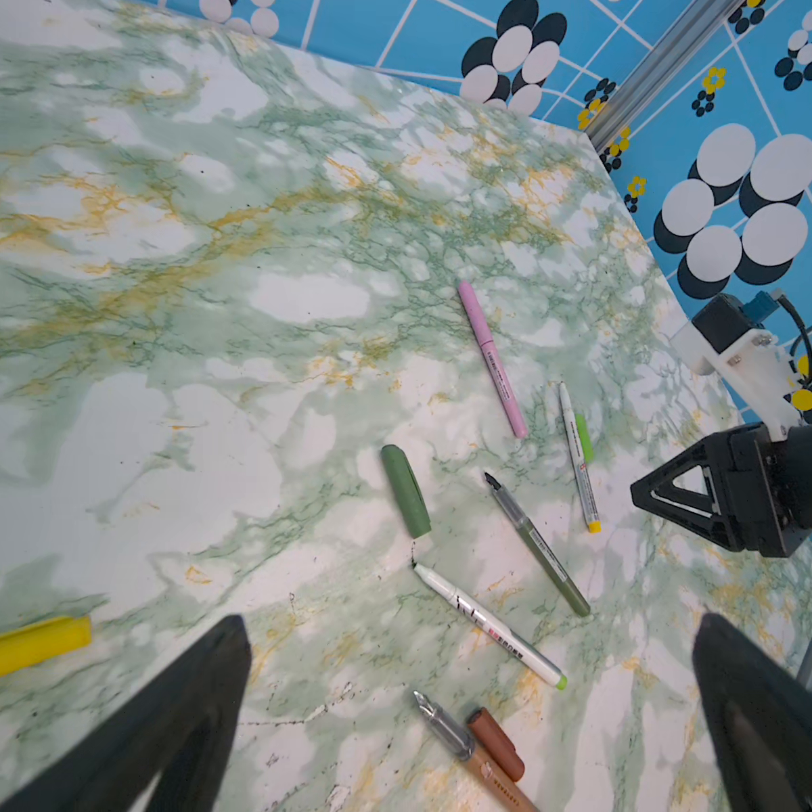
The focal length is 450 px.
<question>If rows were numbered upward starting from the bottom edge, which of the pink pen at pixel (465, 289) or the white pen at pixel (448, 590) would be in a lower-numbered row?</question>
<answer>the white pen</answer>
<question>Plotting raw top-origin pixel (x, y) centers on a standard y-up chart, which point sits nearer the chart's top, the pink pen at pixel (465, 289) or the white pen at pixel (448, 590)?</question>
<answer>the white pen</answer>
